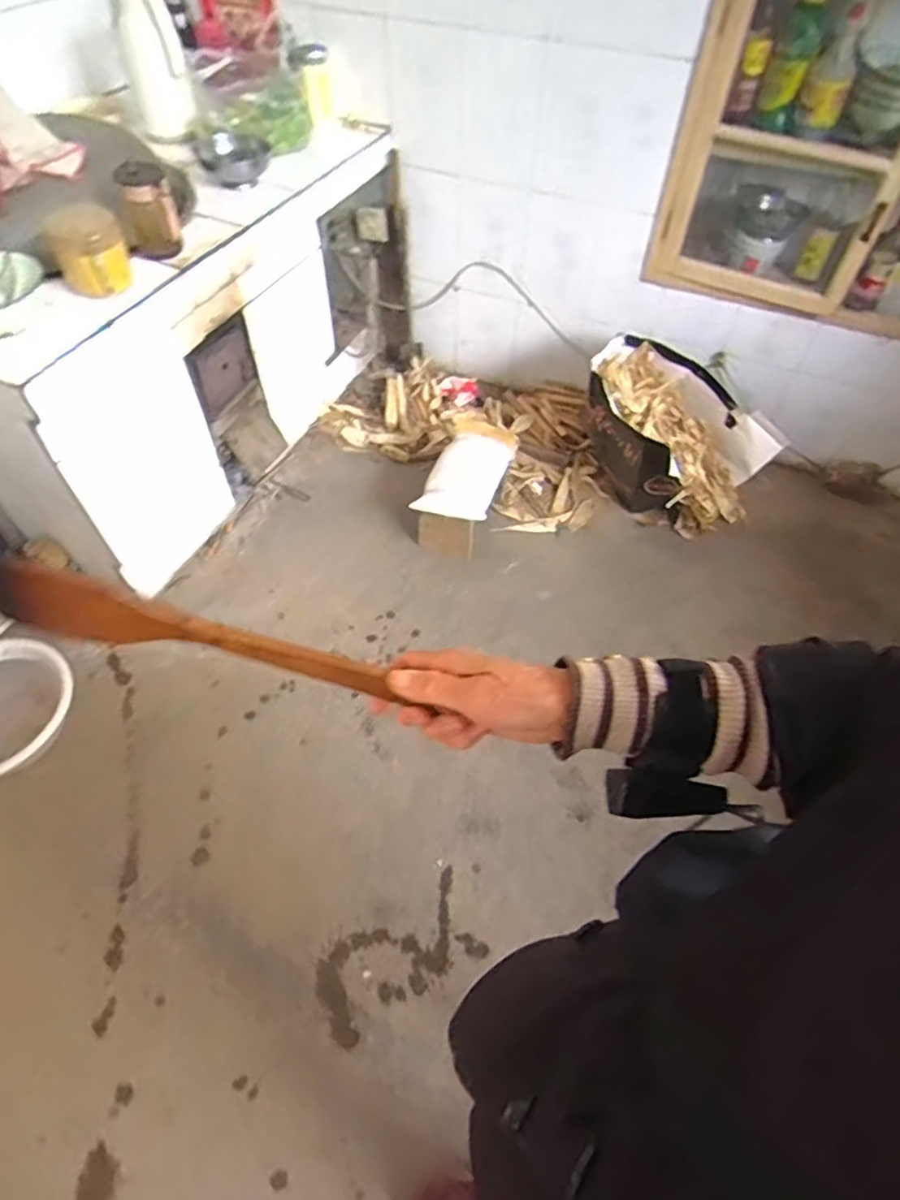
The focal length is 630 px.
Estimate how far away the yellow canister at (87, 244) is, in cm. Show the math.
Opposite edges: (70, 205), (107, 297)
Actual size ≈ 17.2 cm
Size in pixels = √((107 - 70)² + (297 - 205)²) = 99 px
Distance from the camera = focal length · actual size / size in pixels = 630 · 17.2 / 99 = 109.5 cm
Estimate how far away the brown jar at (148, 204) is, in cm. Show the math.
Opposite edges: (134, 161), (161, 260)
Actual size ≈ 19.0 cm
Size in pixels = √((161 - 134)² + (260 - 161)²) = 103 px
Distance from the camera = focal length · actual size / size in pixels = 630 · 19.0 / 103 = 116.2 cm
